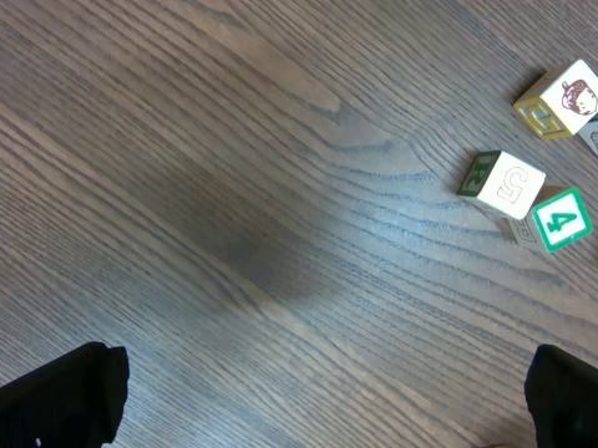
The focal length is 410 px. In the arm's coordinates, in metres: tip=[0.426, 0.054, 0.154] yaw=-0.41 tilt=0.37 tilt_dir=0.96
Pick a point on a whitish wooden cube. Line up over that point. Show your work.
Whitish wooden cube: pixel (502, 184)
Where the gripper would land: (290, 255)
Offset right in the picture ≈ 0.118 m
Offset up in the picture ≈ 0.045 m
Picture right, in the arm's axes = (cos(yaw), sin(yaw)) = (cos(-0.41), sin(-0.41)) = (0.917, -0.399)
Picture up, in the arm's axes = (-sin(yaw), cos(yaw)) = (0.399, 0.917)
Move = offset right × picture right + offset up × picture up = 0.118 × (0.917, -0.399) + 0.045 × (0.399, 0.917) = (0.126, -0.006) m
New position = tip + move = (0.426, 0.054) + (0.126, -0.006) = (0.552, 0.048) m
Length of the move = √(0.126² + (-0.006)²) = 0.126 m
Lined up before the move (within 0.02 m)? 0.126 ≥ 0.02, so no
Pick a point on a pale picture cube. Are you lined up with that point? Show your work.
Pale picture cube: pixel (568, 93)
Where the gripper would land: (290, 255)
Offset right in the picture ≈ 0.152 m
Offset up in the picture ≈ 0.096 m
Picture right, in the arm's axes = (cos(yaw), sin(yaw)) = (cos(-0.41), sin(-0.41)) = (0.917, -0.399)
Picture up, in the arm's axes = (-sin(yaw), cos(yaw)) = (0.399, 0.917)
Move = offset right × picture right + offset up × picture up = 0.152 × (0.917, -0.399) + 0.096 × (0.399, 0.917) = (0.178, 0.027) m
New position = tip + move = (0.426, 0.054) + (0.178, 0.027) = (0.604, 0.081) m
Length of the move = √(0.178² + 0.027²) = 0.180 m
Lined up (within 0.02 m)? 0.180 ≥ 0.02, so no
